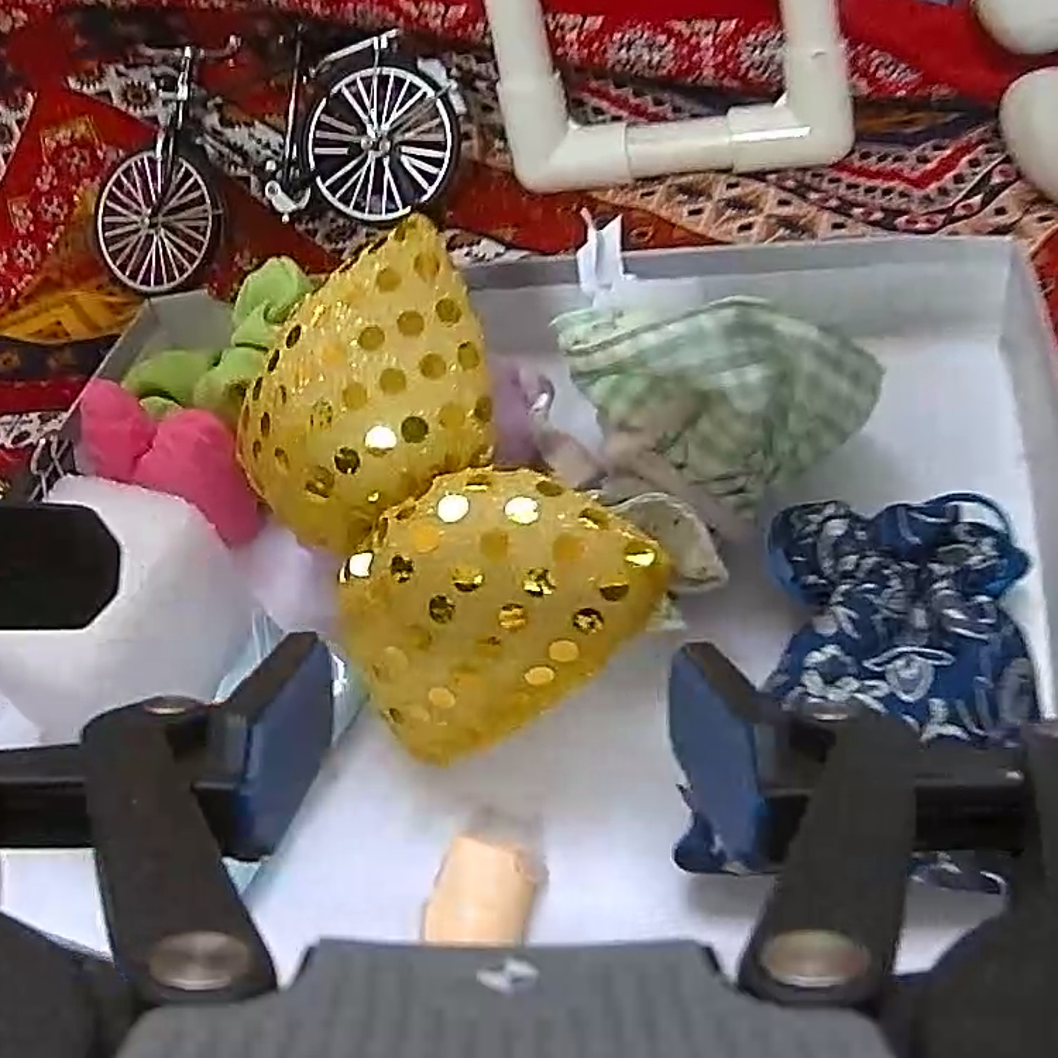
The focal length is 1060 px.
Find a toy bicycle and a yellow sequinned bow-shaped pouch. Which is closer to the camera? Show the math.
Toy bicycle: at (298, 162), depth ≈ 42.3 cm
Yellow sequinned bow-shaped pouch: at (497, 593), depth ≈ 20.9 cm
Compare the depths: 20.9 < 42.3
Answer: yellow sequinned bow-shaped pouch
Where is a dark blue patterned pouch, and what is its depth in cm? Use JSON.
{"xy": [904, 622], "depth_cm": 20.4}
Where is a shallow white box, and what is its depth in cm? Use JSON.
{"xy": [1046, 411], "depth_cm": 24.1}
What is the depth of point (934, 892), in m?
0.184
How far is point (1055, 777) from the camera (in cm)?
7.5
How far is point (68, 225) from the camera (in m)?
0.466
